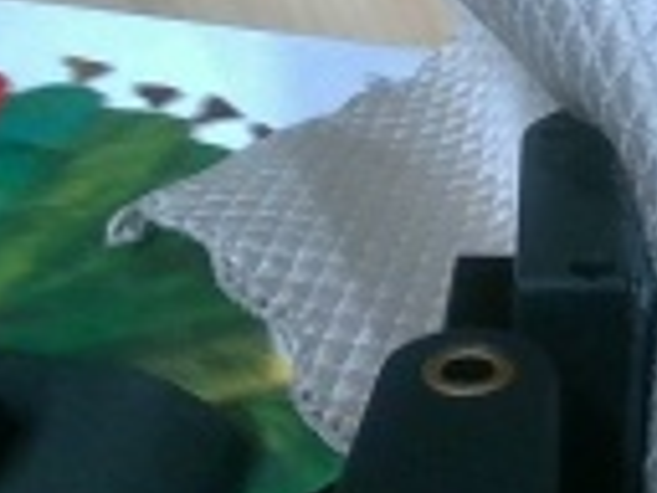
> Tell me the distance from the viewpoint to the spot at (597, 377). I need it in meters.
Approximately 0.078 meters
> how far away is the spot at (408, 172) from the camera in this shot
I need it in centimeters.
Approximately 13.7 centimeters
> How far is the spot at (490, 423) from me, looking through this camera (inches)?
Approximately 2.7 inches
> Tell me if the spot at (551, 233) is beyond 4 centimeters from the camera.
Yes
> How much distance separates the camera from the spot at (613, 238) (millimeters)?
Approximately 82 millimeters
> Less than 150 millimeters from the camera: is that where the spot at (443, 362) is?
Yes
